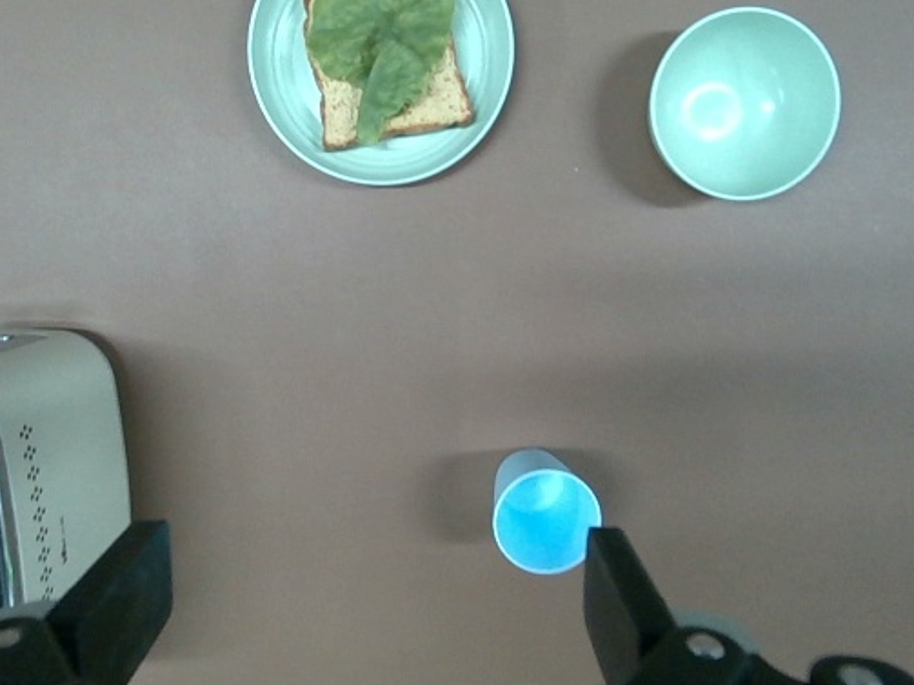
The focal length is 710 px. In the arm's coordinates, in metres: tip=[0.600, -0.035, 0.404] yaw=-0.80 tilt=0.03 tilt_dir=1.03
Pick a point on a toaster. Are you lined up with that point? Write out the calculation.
Toaster: pixel (37, 455)
Going straight down, the gripper lands at: (415, 343)
Offset right in the image ≈ -0.236 m
Offset up in the image ≈ -0.048 m
Image right, in the arm's axes = (cos(yaw), sin(yaw)) = (cos(-0.80), sin(-0.80)) = (0.697, -0.717)
Image up, in the arm's axes = (-sin(yaw), cos(yaw)) = (0.717, 0.697)
Move = offset right * image right + offset up * image up = -0.236 * (0.697, -0.717) + (-0.048) * (0.717, 0.697) = (-0.199, 0.136) m
New position = tip + move = (0.600, -0.035) + (-0.199, 0.136) = (0.401, 0.101) m
Distance to move = sqrt((-0.199)^2 + 0.136^2) = 0.241 m
Lined up (within 0.02 m)? 0.241 >= 0.02, so no
